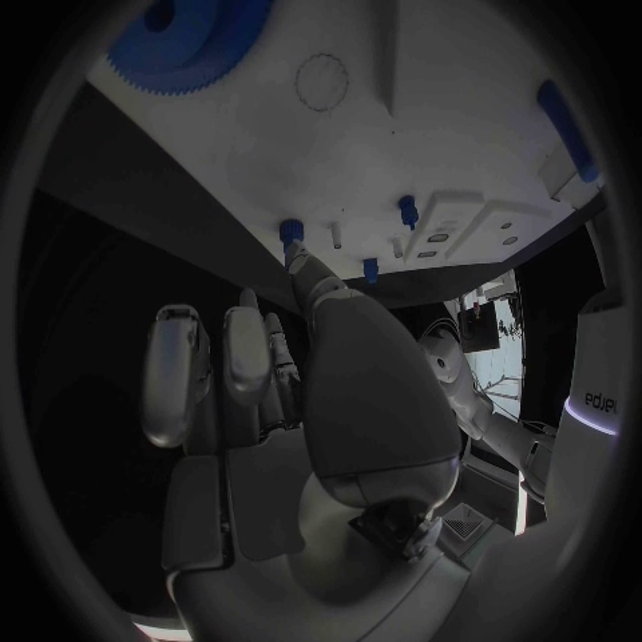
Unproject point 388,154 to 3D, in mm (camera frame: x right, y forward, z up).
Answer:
(44, 87, 82)

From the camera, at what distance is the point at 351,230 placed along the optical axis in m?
0.168

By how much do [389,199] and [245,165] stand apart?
0.109 m

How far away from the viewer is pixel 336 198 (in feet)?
0.412

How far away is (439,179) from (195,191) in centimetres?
18.0

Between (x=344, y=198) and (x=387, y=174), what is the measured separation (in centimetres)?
3.6

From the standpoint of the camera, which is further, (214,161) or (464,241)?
(464,241)

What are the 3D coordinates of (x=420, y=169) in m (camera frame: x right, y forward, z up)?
(0.071, 0.094, 0.083)

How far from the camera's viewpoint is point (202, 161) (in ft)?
0.253

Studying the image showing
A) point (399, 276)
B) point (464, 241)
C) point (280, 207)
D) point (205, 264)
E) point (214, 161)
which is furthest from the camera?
point (399, 276)

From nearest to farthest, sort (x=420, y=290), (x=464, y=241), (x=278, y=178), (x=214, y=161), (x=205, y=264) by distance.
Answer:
1. (x=214, y=161)
2. (x=278, y=178)
3. (x=464, y=241)
4. (x=205, y=264)
5. (x=420, y=290)

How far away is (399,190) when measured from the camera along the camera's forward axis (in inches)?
4.57

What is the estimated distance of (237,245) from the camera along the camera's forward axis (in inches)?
7.14

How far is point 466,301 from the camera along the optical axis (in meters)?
1.319

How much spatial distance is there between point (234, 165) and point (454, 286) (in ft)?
1.714

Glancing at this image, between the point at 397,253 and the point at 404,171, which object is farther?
the point at 397,253

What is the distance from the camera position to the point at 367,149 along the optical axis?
85mm

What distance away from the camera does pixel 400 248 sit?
0.182m

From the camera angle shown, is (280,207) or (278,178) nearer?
(278,178)

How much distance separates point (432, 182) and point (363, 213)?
2.44 inches

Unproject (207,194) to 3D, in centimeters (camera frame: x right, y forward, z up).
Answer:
(-8.0, 10.7, 7.5)

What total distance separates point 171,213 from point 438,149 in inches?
7.86

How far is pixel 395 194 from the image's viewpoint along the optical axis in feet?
0.395
